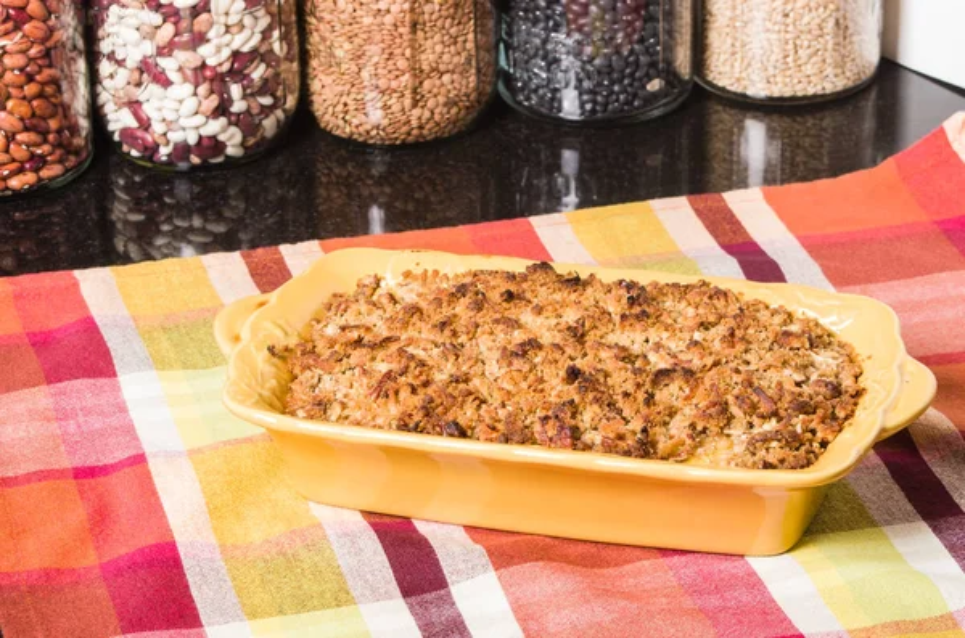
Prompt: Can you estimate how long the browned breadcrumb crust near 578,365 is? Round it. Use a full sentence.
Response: Along its longest axis, the browned breadcrumb crust near 578,365 measures 29 centimetres.

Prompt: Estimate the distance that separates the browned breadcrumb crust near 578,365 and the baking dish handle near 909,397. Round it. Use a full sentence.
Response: Between the browned breadcrumb crust near 578,365 and the baking dish handle near 909,397, the distance is 16 centimetres.

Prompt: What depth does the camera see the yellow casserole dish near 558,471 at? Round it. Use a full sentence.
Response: The range from the camera to the yellow casserole dish near 558,471 is 114 centimetres.

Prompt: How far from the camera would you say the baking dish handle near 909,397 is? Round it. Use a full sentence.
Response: The camera depth at the baking dish handle near 909,397 is 117 centimetres.

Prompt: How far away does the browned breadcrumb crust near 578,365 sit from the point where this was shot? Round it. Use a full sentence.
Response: The browned breadcrumb crust near 578,365 sits 119 centimetres from the camera.

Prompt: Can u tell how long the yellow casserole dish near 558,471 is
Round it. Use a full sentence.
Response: The longest visible dimension of the yellow casserole dish near 558,471 is 33 centimetres.

